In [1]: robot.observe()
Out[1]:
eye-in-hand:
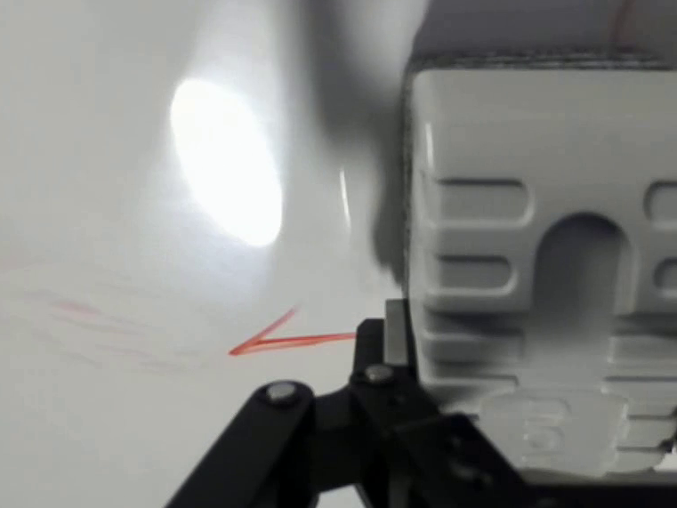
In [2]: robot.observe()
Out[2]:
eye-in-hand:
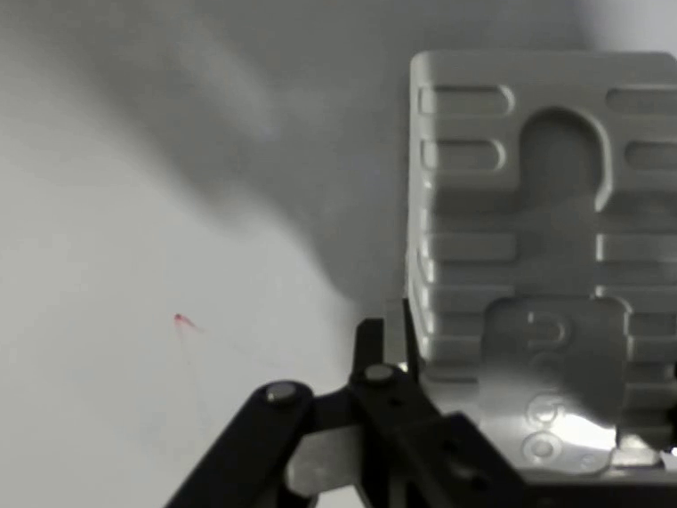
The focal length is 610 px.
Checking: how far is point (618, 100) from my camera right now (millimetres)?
117mm

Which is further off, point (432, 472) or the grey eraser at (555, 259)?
the grey eraser at (555, 259)

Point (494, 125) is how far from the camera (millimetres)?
116mm

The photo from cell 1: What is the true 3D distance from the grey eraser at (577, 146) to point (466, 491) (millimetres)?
60mm

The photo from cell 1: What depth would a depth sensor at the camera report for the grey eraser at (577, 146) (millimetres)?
103mm

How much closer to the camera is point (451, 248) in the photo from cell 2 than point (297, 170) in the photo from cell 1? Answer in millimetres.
34mm

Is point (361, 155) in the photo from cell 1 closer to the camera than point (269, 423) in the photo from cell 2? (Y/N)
N

